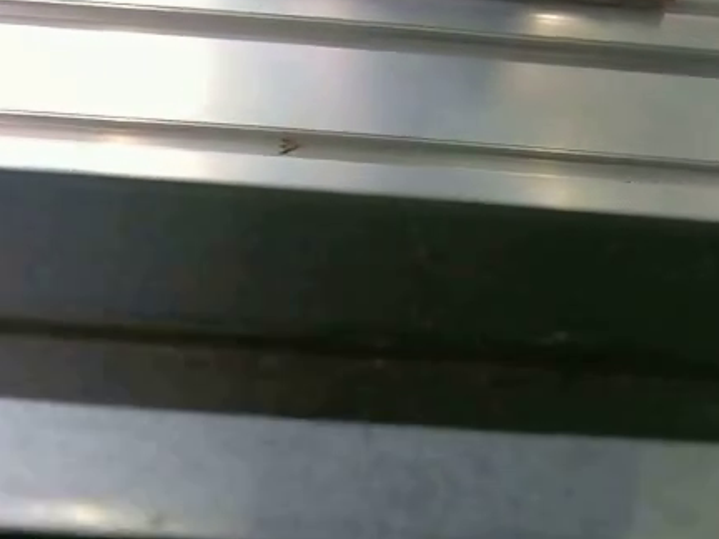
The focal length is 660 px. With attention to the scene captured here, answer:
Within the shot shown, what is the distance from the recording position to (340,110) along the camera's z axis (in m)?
0.23

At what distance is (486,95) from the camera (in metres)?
0.23

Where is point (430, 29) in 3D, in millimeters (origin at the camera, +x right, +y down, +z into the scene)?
(23, -81, 232)

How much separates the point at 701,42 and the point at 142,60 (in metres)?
0.19

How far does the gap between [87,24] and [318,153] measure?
89 millimetres

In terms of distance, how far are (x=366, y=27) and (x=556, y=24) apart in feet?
0.21

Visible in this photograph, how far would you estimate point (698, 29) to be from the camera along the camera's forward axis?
24.3 centimetres

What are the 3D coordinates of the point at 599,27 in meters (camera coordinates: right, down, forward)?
(0.082, -0.083, 0.239)

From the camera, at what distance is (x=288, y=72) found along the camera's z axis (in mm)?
226

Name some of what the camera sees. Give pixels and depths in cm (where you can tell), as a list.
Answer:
- case wall (317, 301)
- ribbed counter (317, 69): 22.7 cm

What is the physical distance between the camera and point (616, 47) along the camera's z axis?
24.0 centimetres

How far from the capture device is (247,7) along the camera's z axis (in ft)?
0.74

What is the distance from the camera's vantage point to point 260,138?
22.4 cm

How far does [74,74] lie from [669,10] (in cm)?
20.4

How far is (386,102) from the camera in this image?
22.8 centimetres
